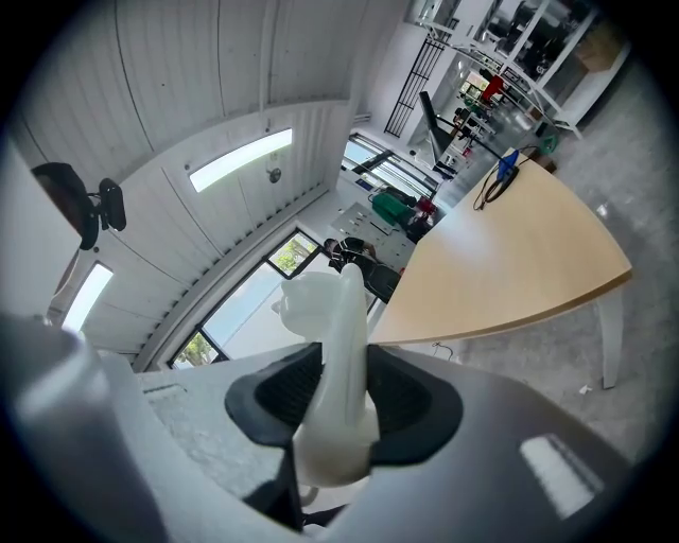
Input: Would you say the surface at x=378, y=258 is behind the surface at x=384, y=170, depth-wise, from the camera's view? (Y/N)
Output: N
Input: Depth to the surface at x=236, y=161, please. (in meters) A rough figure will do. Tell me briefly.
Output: Approximately 1.1 m.
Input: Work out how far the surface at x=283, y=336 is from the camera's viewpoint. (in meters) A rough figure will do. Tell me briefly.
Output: Around 2.3 m.
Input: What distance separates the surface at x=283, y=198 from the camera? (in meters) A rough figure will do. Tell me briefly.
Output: Roughly 2.5 m from the viewpoint.
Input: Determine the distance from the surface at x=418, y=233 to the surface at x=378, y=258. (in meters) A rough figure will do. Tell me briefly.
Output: I get 1.5 m.
